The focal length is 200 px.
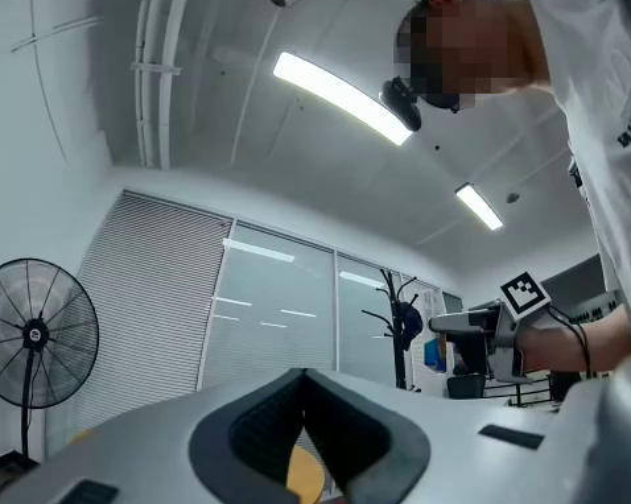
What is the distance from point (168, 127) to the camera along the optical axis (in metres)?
1.30

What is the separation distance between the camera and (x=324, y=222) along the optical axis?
2.40 meters

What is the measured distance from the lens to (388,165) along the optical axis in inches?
105.49

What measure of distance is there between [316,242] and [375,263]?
0.88m

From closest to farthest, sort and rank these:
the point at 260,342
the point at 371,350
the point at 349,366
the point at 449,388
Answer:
the point at 260,342 → the point at 349,366 → the point at 371,350 → the point at 449,388

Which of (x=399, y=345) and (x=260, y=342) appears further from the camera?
(x=260, y=342)

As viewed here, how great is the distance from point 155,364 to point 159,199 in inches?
54.81

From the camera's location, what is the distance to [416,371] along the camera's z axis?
6.745 feet

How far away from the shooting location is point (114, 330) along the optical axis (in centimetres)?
88.6

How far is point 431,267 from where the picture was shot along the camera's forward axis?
337.4 centimetres

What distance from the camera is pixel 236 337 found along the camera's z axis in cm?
131.2

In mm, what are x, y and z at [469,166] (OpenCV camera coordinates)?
(2457, -1399, 2711)

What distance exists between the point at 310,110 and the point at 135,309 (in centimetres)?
260.2

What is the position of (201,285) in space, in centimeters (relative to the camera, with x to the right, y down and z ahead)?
(-87.5, 24.8, 136.5)

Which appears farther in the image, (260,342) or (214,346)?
(260,342)

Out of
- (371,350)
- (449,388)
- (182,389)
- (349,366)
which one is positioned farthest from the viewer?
(449,388)

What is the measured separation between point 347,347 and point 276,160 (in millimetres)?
2412

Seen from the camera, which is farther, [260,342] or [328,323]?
[328,323]

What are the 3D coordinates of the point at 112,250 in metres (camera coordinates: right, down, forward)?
(-1.550, -0.059, 1.101)

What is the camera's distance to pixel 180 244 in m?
1.42

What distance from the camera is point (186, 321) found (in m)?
1.19

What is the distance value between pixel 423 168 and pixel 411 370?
273.2 centimetres

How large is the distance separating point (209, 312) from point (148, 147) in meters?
1.63
